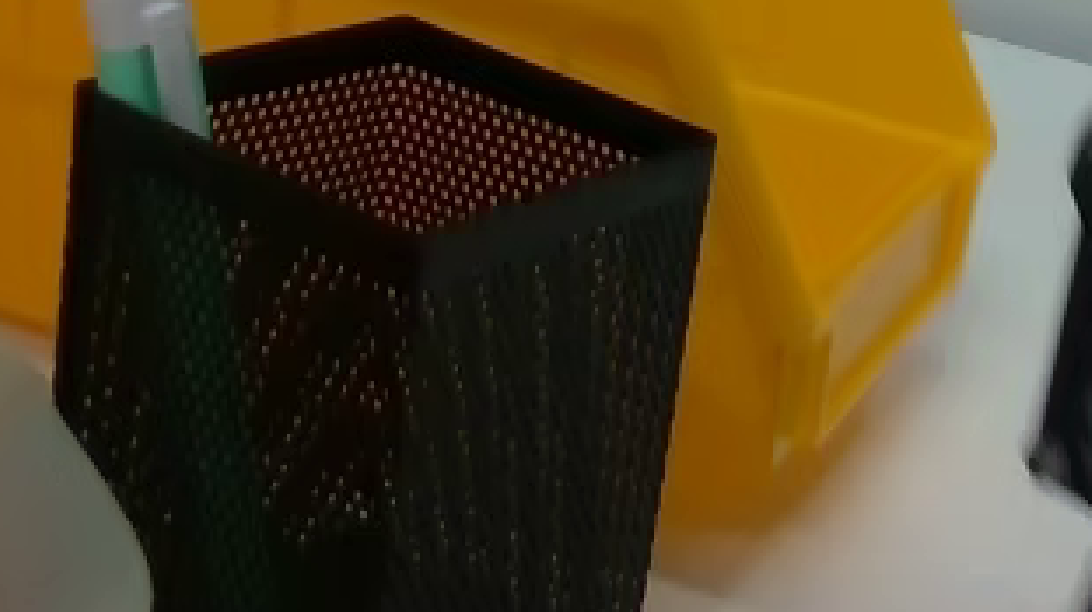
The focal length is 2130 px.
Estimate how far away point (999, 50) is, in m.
0.825
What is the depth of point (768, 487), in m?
0.423
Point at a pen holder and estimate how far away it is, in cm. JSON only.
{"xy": [365, 382], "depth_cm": 29.7}
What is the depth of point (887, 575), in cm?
43.5
